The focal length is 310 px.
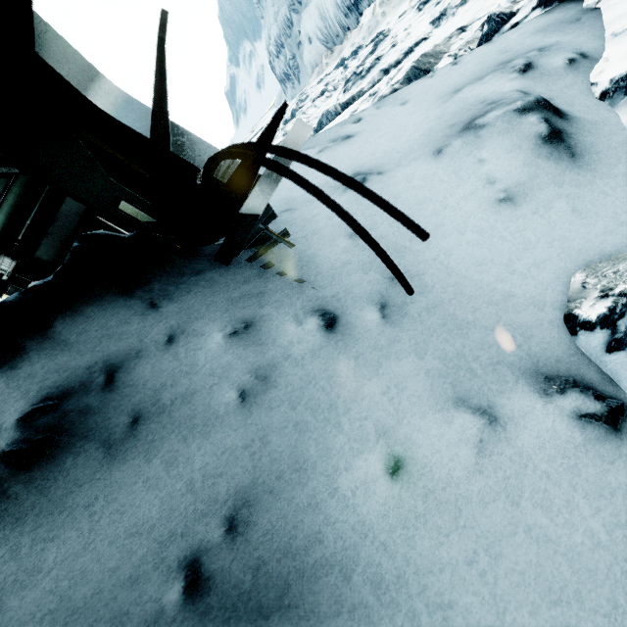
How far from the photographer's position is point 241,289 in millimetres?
1412

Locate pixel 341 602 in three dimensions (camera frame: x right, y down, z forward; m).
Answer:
(0.07, 0.70, 0.76)

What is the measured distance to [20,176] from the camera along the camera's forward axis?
3994 mm

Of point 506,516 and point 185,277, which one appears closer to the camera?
point 506,516

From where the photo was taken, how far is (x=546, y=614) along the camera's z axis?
70cm

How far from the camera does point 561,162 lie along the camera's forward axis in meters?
1.44

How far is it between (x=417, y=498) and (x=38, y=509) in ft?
3.62

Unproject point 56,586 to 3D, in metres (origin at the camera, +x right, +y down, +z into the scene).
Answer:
(-0.67, 0.72, 0.82)

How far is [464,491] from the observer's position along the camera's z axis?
0.85 metres

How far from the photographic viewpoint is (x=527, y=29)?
2387mm

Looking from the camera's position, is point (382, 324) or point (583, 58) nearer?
point (382, 324)

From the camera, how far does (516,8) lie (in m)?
2.88

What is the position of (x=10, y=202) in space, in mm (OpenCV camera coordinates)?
(-3903, -1431, 4035)

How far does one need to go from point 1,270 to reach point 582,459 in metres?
6.07

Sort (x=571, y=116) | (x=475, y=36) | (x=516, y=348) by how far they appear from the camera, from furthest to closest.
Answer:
(x=475, y=36) → (x=571, y=116) → (x=516, y=348)

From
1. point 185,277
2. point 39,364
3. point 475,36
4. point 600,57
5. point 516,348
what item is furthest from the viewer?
point 475,36

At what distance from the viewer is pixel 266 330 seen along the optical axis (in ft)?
4.10

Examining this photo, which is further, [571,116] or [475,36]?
[475,36]

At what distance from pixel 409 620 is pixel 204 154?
4.89 feet

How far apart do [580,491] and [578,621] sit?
27cm

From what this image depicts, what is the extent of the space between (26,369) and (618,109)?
115 inches

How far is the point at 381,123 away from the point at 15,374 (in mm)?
2507

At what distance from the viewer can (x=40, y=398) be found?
108 cm
